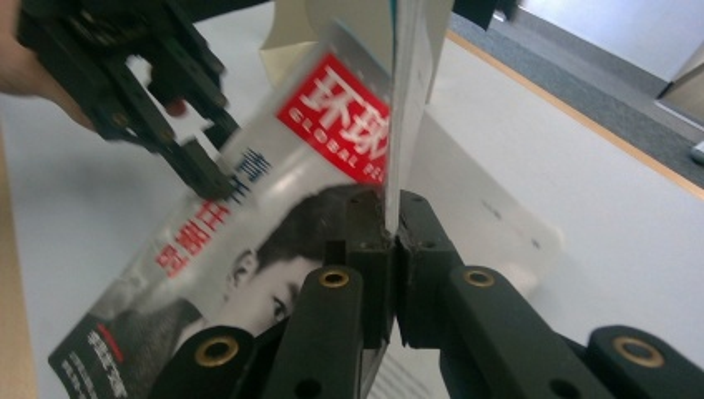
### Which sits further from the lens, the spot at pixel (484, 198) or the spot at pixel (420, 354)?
spot at pixel (484, 198)

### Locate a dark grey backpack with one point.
No dark grey backpack visible.

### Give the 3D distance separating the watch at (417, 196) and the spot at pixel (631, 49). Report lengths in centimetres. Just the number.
Not in view.

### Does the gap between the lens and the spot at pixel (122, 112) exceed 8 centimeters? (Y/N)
Y.

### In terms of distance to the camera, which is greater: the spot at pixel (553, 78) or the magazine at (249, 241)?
spot at pixel (553, 78)

